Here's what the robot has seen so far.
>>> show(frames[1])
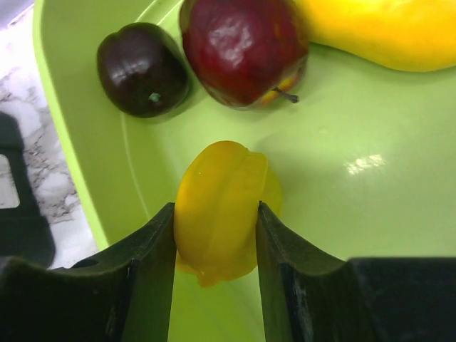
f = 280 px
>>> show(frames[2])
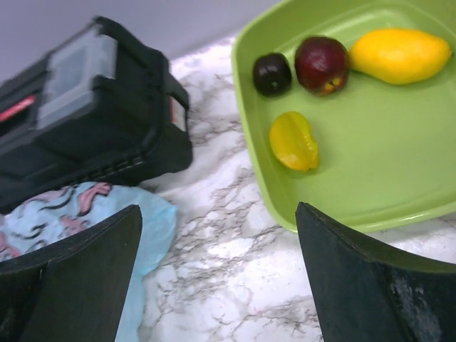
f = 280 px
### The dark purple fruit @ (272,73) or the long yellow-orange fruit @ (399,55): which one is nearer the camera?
The long yellow-orange fruit.

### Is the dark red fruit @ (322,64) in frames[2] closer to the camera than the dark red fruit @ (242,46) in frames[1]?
No.

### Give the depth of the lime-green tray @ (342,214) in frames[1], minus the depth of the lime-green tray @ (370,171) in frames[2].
-0.170 m.

